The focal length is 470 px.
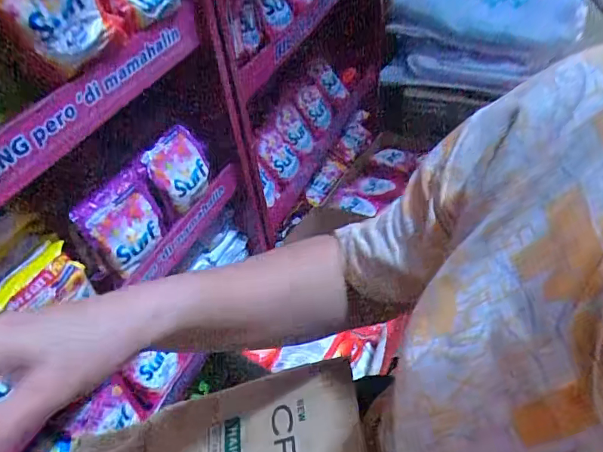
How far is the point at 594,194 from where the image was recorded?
8.70 inches

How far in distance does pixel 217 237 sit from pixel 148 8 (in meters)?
0.383

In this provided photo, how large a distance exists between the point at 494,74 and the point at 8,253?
1302 mm

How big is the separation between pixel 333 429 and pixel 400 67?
1.075 m

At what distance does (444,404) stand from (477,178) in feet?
0.415

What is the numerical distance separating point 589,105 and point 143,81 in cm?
44.3

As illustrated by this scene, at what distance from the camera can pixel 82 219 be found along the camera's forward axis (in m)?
0.496

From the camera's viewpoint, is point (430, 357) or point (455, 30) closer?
point (430, 357)

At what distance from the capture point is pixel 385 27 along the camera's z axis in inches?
46.50

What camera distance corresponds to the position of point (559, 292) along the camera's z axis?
0.735ft

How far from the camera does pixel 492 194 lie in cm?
24.9

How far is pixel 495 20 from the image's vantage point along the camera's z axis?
1.259 m

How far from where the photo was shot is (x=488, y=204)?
9.87 inches

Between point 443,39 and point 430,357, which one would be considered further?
point 443,39

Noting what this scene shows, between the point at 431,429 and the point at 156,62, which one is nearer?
the point at 431,429

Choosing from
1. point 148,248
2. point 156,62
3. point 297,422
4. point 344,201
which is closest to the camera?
point 297,422

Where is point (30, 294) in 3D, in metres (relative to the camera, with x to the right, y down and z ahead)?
(-0.261, 0.066, 0.452)

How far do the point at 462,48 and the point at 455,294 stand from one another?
124.0cm

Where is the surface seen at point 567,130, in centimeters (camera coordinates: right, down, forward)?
(12.9, -4.6, 22.6)

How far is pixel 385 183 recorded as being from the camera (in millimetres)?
1103

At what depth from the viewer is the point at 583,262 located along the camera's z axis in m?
0.217

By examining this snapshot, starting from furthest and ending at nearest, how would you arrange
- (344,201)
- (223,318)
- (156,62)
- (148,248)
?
1. (344,201)
2. (148,248)
3. (156,62)
4. (223,318)

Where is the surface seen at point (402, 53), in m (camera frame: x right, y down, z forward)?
(0.268, -0.458, 1.245)
